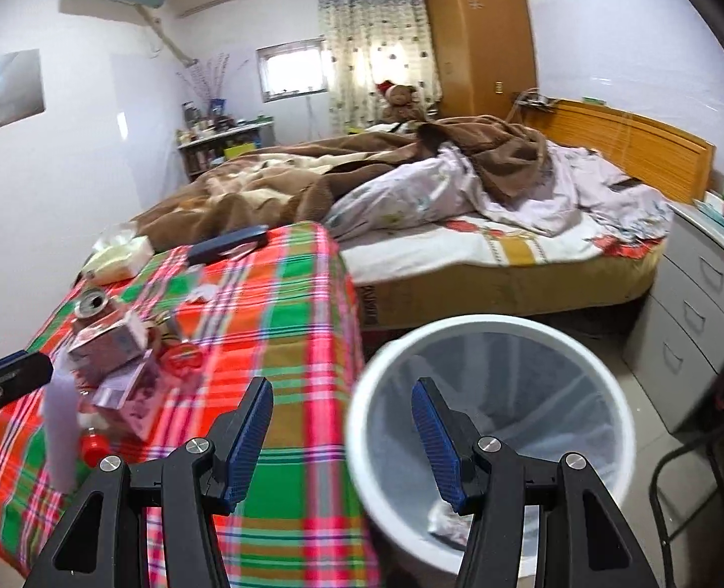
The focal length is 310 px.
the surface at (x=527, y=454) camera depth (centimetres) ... 28
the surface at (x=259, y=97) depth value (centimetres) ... 218
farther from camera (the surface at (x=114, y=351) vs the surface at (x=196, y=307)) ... surface at (x=196, y=307)
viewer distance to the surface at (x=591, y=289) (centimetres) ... 66
